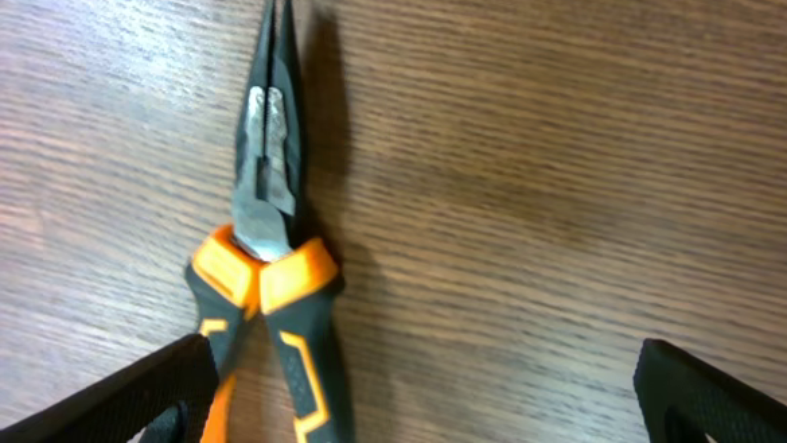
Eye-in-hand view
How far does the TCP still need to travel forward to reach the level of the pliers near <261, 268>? 25 mm or so.
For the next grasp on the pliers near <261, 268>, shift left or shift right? Left, no doubt.
